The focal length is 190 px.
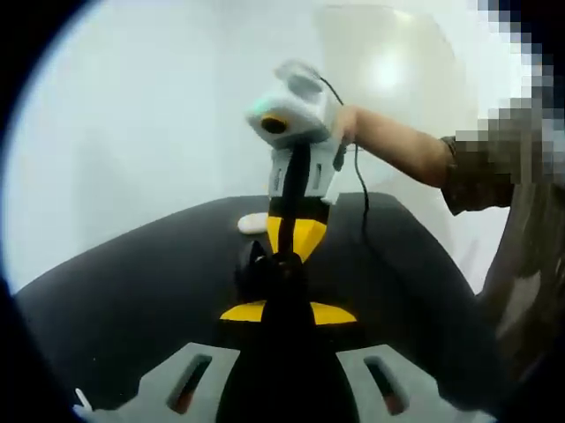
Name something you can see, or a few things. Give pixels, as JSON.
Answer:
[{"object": "small black charging case", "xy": [265, 269]}]

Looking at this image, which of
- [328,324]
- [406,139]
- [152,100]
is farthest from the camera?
[152,100]

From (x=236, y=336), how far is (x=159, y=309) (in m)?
0.113

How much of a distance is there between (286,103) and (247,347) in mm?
163

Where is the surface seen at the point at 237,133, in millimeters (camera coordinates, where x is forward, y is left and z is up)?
(699, 205, 342)

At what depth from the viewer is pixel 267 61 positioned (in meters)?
0.557

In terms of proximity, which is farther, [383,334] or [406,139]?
[406,139]

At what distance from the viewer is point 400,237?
22.4 centimetres

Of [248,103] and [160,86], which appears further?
[248,103]

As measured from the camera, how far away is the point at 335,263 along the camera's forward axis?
0.617 feet

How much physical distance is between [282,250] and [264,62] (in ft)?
2.506

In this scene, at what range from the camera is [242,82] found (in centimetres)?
61.8

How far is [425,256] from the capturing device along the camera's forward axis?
166 mm

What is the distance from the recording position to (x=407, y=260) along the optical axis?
6.55 inches

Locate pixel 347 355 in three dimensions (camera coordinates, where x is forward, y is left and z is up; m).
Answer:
(0.051, -0.021, -0.050)

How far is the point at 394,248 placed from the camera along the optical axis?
0.195 metres

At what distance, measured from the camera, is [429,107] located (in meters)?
0.421

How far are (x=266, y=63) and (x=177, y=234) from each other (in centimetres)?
70.4
